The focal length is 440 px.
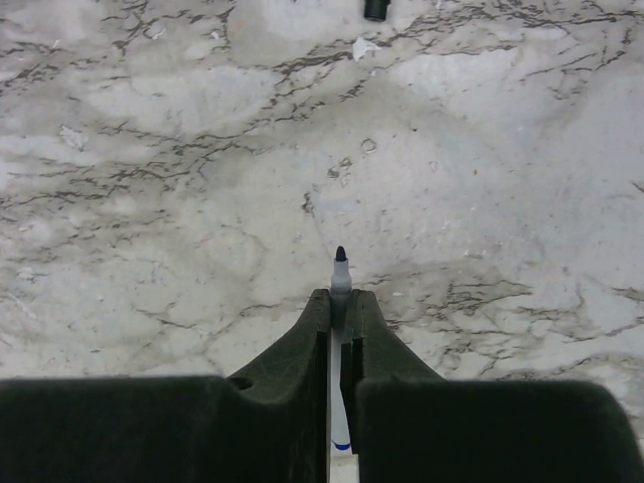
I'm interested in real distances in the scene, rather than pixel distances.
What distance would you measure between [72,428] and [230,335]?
0.184 m

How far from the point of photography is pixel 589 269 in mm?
189

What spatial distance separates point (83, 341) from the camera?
220 millimetres

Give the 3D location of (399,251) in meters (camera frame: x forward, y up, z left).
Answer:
(0.193, -0.004, -0.035)

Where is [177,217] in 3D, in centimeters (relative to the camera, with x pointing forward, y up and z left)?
(19.6, 1.0, 6.2)

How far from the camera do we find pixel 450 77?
0.555ft

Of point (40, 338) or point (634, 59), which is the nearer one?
point (634, 59)

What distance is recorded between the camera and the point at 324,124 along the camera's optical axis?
0.179 meters

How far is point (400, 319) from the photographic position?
20.4cm

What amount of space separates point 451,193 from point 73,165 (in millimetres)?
159

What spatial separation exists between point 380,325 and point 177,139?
0.408 feet

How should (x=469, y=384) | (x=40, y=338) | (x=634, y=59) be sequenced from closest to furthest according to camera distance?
(x=469, y=384), (x=634, y=59), (x=40, y=338)

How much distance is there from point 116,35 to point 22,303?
0.129 meters

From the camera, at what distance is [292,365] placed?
0.084 m

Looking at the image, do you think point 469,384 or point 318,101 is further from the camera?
point 318,101

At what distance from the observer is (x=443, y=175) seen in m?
0.181

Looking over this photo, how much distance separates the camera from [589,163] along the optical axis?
17.5 cm

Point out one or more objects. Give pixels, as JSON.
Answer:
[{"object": "uncapped pen", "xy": [341, 270]}]
